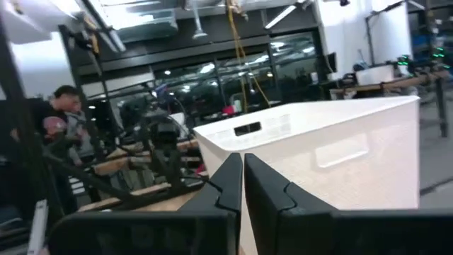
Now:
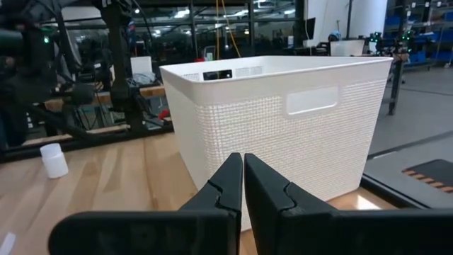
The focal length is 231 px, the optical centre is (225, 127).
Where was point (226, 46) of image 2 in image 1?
[252, 90]
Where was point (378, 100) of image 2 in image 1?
[413, 141]
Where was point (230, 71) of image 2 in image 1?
[259, 123]
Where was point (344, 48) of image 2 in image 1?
[372, 76]
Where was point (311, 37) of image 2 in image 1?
[335, 70]
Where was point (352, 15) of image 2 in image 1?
[373, 43]
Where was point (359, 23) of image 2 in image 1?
[383, 48]
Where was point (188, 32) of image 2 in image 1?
[215, 84]
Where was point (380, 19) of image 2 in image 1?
[405, 42]
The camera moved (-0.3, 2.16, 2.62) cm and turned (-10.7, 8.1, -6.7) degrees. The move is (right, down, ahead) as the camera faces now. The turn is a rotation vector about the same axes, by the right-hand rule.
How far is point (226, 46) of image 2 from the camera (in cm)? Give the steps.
In image 1: (252, 90)
Lens distortion: small
Without the rotation = (252, 90) rotated by (10.7, -8.1, 6.7) degrees = (227, 46)
Parallax in x = 227 - 226 = 1 px, too small to triangulate
Depth ≈ 474.3 cm
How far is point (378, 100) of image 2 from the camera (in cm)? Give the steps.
In image 1: (413, 141)
Lens distortion: small
Without the rotation = (413, 141) rotated by (10.7, -8.1, 6.7) degrees = (364, 116)
Parallax in y = 116 - 100 = 16 px
Pixels from centre = 116 - 127 = -11 px
Depth = (focal length * move down - pixels from centre * move ahead) / parallax = (231 * 2.16 - (-11) * 2.62) / 16 = (498.96 - (-28.82)) / 16 = 527.78 / 16 = 33.0 cm
